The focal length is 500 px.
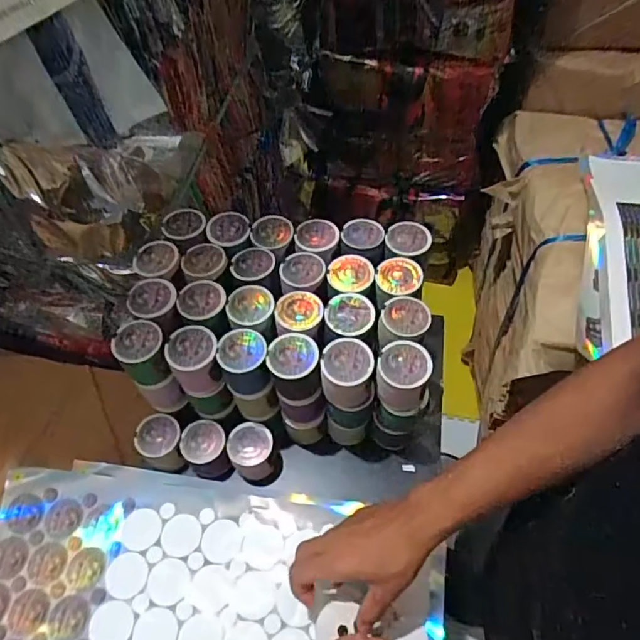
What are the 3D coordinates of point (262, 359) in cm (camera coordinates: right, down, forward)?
(-6.2, 4.3, 54.8)

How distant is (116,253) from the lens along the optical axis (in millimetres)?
686

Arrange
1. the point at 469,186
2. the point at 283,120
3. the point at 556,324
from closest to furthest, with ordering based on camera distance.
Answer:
the point at 556,324, the point at 283,120, the point at 469,186

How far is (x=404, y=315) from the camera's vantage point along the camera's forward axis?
1.881ft

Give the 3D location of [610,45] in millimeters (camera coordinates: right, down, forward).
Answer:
(664, -628, 1152)

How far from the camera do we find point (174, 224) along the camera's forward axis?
0.66m

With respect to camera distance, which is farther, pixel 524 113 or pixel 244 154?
pixel 524 113

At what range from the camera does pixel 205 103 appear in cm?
82.5

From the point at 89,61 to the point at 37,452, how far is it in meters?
0.61

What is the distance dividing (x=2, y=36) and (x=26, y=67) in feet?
0.14

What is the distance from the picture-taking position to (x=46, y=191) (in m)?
0.61

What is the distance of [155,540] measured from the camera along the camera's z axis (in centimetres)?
62.3

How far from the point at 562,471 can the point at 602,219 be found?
1.836ft

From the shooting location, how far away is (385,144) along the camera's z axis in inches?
51.06

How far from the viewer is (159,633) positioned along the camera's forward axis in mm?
569

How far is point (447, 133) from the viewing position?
1252mm

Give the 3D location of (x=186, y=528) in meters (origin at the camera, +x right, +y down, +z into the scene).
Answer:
(-0.167, 0.261, 0.630)

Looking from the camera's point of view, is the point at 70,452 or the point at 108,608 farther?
the point at 70,452

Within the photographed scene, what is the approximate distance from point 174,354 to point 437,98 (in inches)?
36.47

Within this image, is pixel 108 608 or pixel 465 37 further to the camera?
pixel 465 37

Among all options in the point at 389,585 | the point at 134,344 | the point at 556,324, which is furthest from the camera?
the point at 556,324

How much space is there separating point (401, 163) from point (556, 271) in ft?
2.22

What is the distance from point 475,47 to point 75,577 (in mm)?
1236
